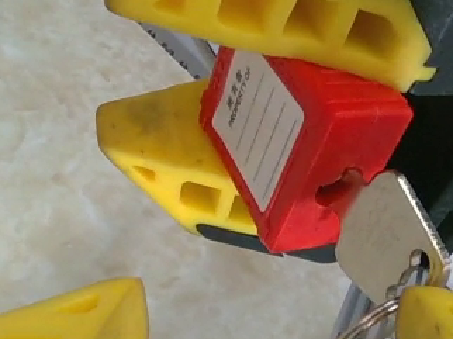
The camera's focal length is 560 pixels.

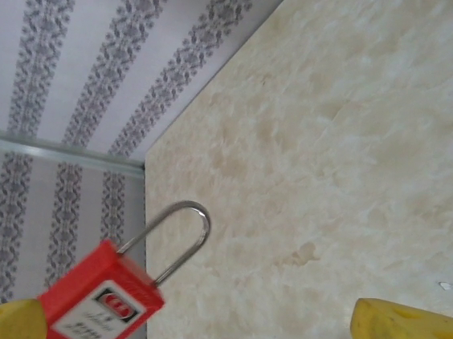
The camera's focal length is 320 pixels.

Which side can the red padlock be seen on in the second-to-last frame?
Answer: right
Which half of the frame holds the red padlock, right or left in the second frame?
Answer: left
